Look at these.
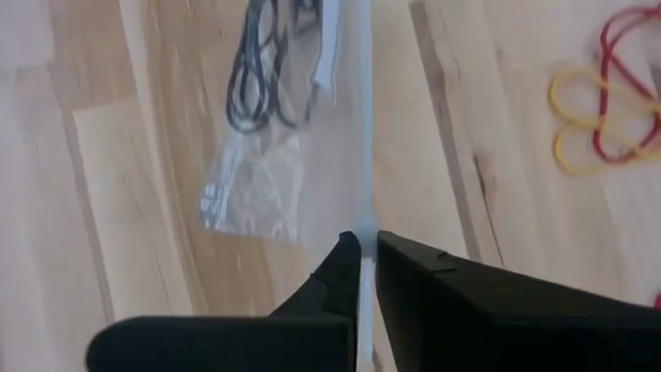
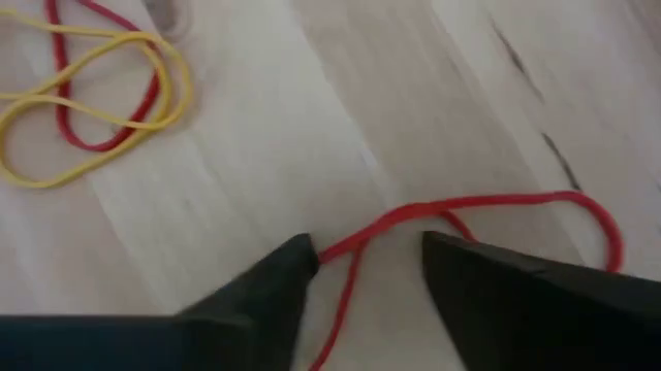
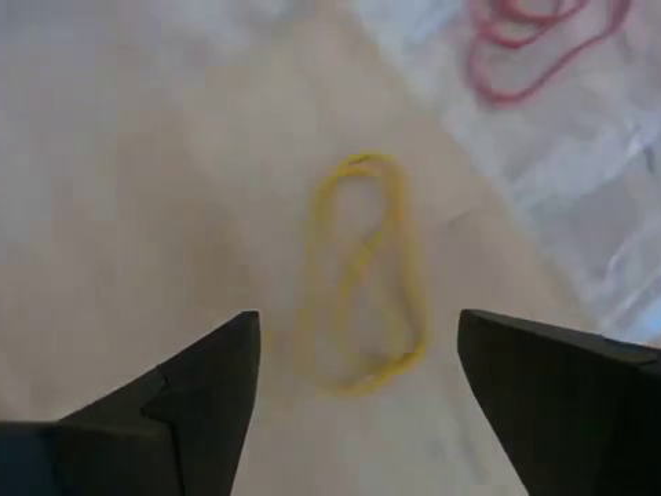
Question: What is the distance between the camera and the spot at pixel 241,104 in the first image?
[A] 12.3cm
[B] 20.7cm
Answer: [B]

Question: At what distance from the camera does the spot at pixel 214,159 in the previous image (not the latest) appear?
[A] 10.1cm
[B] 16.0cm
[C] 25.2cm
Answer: [A]

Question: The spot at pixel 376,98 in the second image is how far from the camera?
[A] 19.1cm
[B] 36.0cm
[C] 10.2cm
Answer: [C]

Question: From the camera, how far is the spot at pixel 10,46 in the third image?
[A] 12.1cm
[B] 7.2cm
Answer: [A]

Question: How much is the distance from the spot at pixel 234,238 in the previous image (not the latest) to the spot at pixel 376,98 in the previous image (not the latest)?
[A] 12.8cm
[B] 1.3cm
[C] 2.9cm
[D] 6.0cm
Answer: [D]

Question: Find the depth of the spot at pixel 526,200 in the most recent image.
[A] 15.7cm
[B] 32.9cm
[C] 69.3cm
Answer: [A]

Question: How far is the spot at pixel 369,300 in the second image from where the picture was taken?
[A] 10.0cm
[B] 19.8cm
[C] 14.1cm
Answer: [A]

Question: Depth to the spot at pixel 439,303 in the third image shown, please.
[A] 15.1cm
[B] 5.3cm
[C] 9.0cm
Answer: [A]

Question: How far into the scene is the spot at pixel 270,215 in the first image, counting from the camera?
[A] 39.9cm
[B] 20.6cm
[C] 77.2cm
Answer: [B]

